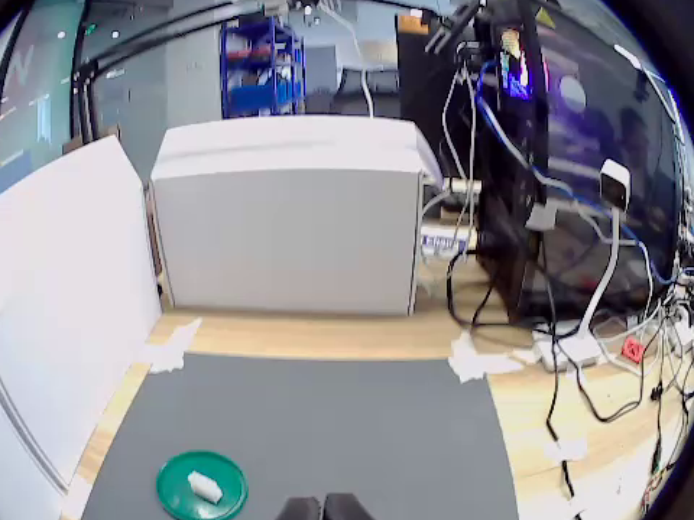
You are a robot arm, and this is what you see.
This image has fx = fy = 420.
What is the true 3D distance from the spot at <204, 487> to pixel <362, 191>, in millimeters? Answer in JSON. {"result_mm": 353}
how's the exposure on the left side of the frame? It's very bright there, with the white panel looking washed out.
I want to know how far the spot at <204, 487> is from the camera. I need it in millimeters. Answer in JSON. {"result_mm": 262}
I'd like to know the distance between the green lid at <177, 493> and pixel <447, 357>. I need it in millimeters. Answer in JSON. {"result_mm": 333}
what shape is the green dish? It's round.
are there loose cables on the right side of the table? Yes, there's a tangle of cables on the right.
